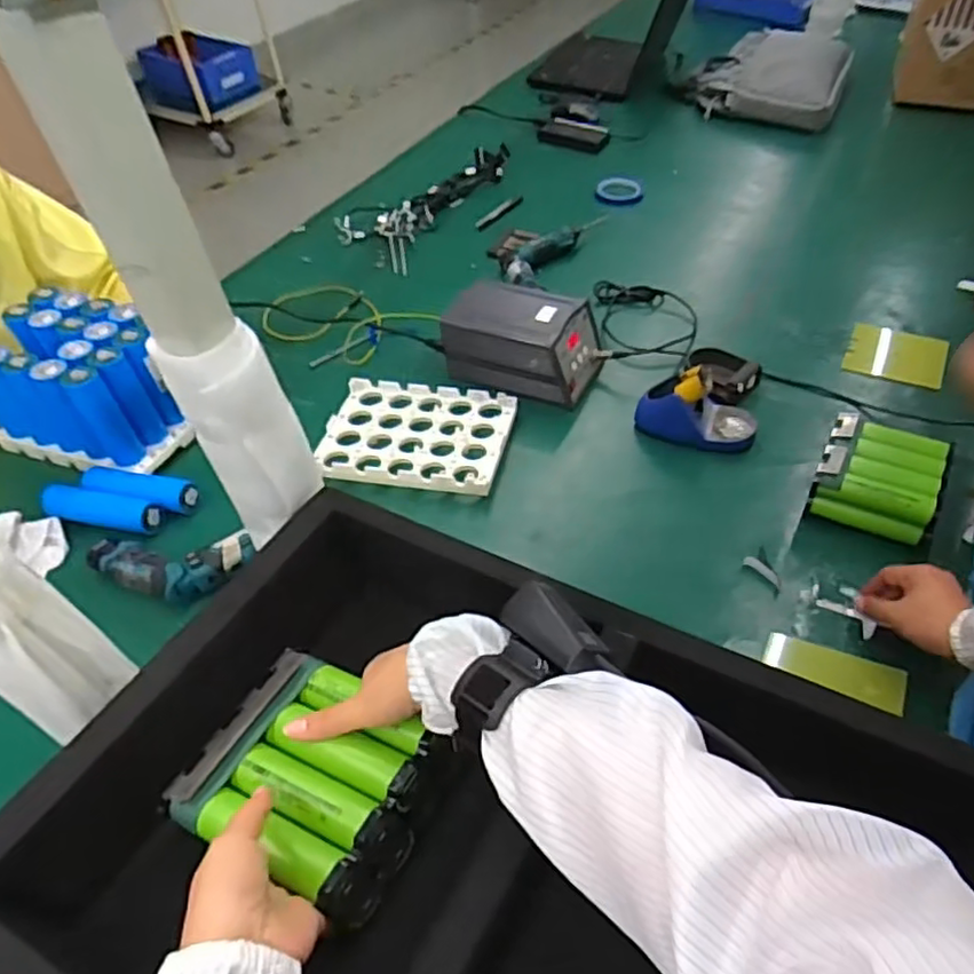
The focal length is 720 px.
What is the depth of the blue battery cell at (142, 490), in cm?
90.0
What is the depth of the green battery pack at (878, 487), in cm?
88.1
